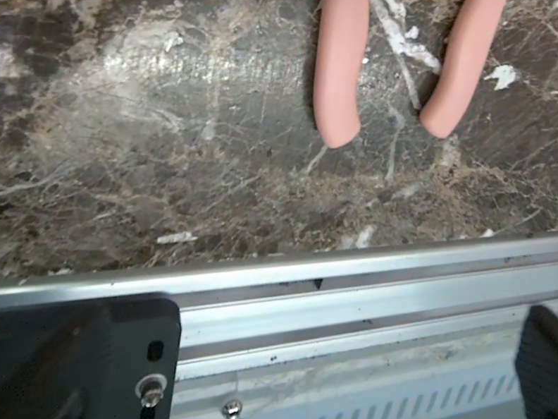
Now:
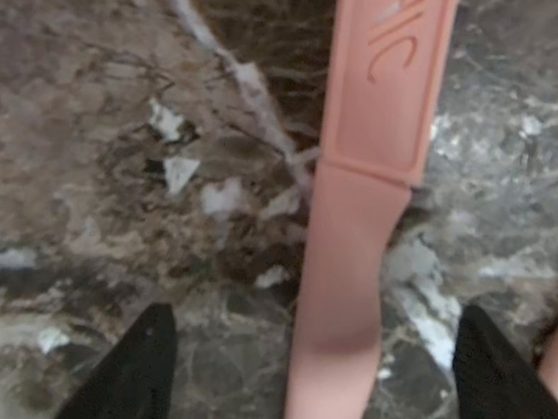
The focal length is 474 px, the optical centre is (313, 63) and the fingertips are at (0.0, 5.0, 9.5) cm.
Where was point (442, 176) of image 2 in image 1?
out of view
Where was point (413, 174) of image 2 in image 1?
out of view
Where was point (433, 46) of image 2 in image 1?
out of view
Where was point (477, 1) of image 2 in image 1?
out of view
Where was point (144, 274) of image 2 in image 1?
out of view
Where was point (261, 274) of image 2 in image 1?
out of view
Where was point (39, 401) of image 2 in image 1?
[159, 92]
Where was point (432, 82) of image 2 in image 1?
out of view
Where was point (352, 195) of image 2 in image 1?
out of view
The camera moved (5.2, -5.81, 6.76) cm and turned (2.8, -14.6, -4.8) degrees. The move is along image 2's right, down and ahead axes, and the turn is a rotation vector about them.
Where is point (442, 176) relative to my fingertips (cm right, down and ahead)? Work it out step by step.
In image 1: out of view, so can't triangulate
Depth ≈ 9.6 cm
Right of the camera = (x - centre x) * depth / focal length = (442 - 313) * 9.6 / 474 = 2.6 cm
Down from the camera = (y - centre y) * depth / focal length = (176 - 63) * 9.6 / 474 = 2.3 cm
From the fingertips = (right, down, depth) - fingertips = (2.6, 2.3, 9.6) - (0.0, 5.0, 9.5) = (2.6, -2.7, 0.1) cm
Between the fingers? no
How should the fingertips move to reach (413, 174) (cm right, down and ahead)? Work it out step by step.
In image 1: out of view, so can't triangulate
Depth ≈ 8.7 cm
Right of the camera ≈ 1.8 cm
Down from the camera ≈ 1.9 cm
From the fingertips = (right, down, depth) - fingertips = (1.8, 1.9, 8.7) - (0.0, 5.0, 9.5) = (1.8, -3.1, -0.8) cm
Between the fingers? no
